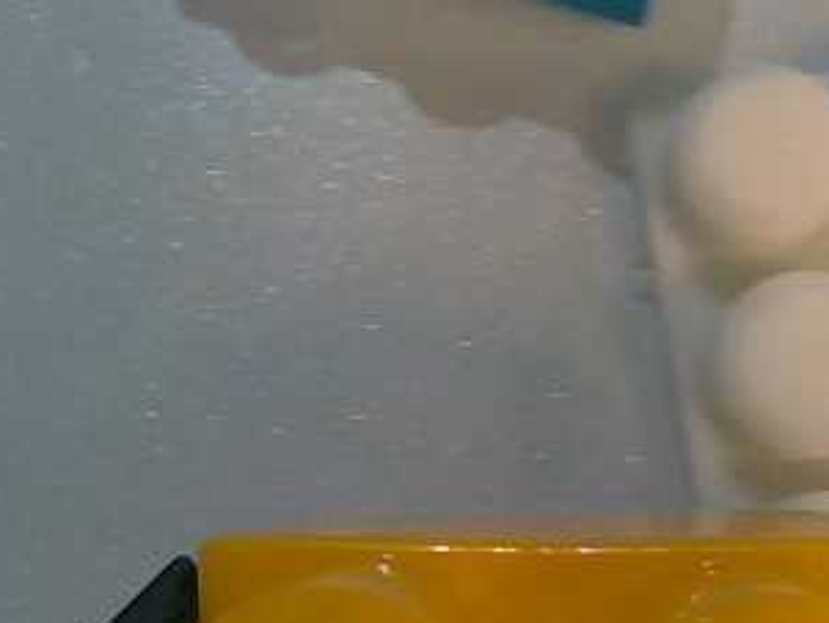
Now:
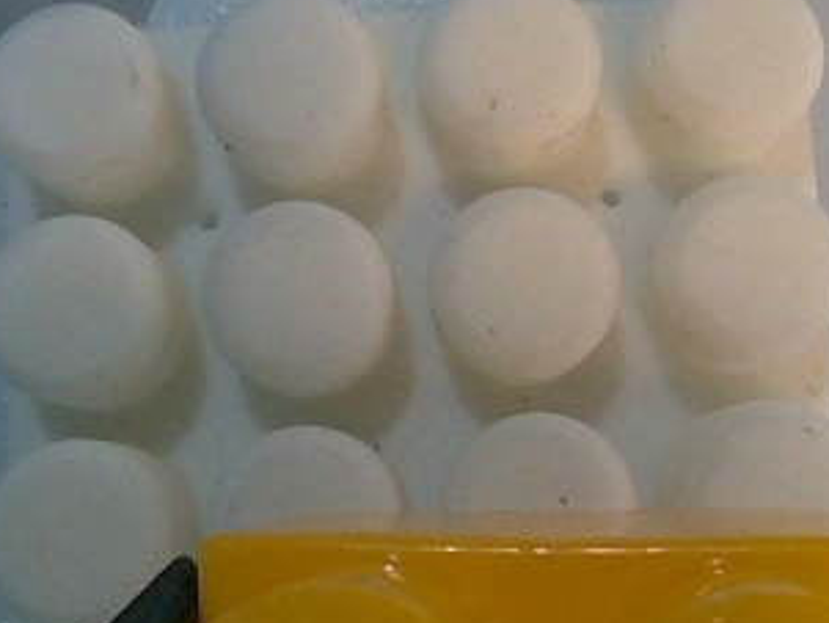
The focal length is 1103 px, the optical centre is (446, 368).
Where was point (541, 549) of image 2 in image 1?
moved
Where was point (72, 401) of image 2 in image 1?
[819, 450]
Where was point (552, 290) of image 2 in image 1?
out of view
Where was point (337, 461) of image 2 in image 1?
out of view
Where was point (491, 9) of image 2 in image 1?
out of view
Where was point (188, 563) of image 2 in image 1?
on the gripper
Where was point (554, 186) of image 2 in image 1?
out of view
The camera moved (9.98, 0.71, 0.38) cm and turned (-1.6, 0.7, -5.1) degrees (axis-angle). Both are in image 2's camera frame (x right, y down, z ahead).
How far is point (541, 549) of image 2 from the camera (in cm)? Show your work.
Same point in image 1: it moved, so can't triangulate
Depth by eye ≈ 8.3 cm
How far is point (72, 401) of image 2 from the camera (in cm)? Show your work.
Same point in image 1: (819, 450)
Lens distortion: small
Corrected for the turn = (819, 450) rotated by (1.6, -0.7, 5.1) degrees = (796, 451)
Disparity in x = 796 - 72 = 724 px
Pixels from centre = 796 - 446 = 350 px
Depth = (focal length · move right - pixels from centre · move ahead) / disparity = (1103 · 9.98 - 350 · 0.38) / 724 = (11007.94 - 133) / 724 = 10874.94 / 724 = 15.0 cm
